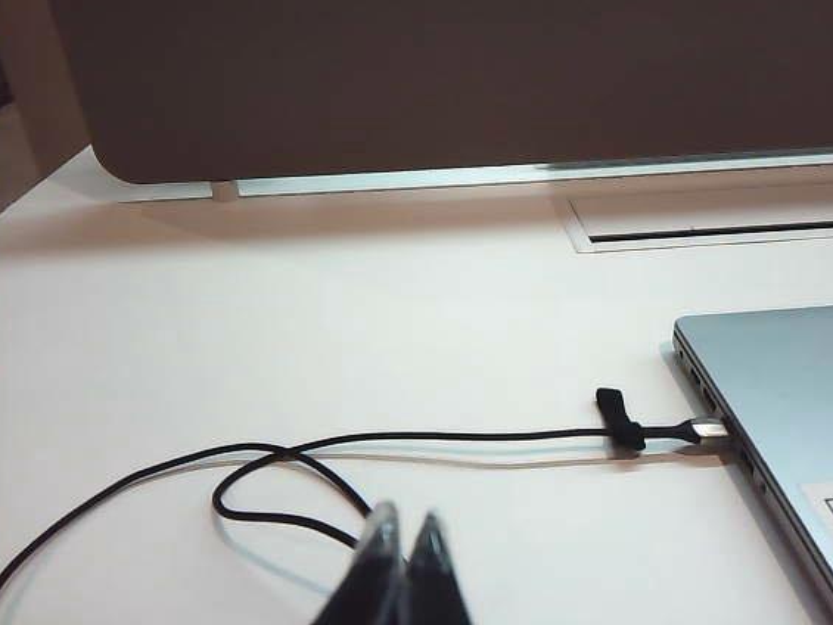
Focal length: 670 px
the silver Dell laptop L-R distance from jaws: right by 17.7 centimetres
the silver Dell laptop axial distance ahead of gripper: 19.7 centimetres
